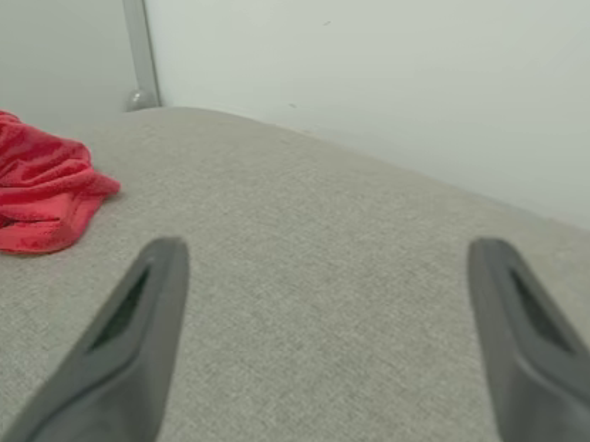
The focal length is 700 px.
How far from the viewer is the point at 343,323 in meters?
0.345

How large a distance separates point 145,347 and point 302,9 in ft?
2.361

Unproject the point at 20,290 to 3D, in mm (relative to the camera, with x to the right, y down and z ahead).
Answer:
(-150, 38, 383)

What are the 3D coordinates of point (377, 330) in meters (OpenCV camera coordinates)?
(0.040, 0.053, 0.338)

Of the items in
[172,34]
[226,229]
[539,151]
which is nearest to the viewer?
[226,229]

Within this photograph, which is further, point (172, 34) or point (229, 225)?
point (172, 34)

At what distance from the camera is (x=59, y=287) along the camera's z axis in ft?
1.255

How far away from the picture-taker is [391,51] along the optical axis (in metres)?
0.698

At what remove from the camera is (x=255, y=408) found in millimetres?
298

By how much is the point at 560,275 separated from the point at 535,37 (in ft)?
0.909

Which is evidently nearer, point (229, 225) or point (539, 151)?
point (229, 225)

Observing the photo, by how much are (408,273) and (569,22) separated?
30.6cm

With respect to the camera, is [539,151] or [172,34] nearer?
[539,151]

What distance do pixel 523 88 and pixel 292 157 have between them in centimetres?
22.3

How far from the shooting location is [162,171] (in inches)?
20.38

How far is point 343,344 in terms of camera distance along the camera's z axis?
32.9 cm

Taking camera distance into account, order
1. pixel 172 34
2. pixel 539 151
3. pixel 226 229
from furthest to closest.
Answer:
pixel 172 34
pixel 539 151
pixel 226 229

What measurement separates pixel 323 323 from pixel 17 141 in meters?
0.229

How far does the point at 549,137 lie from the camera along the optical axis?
608mm

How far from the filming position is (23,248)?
40.9cm

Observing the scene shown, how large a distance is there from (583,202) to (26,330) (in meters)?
0.470

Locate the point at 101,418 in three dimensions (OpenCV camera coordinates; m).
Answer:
(-0.022, 0.022, 0.079)

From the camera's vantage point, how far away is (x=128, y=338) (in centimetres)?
8.7
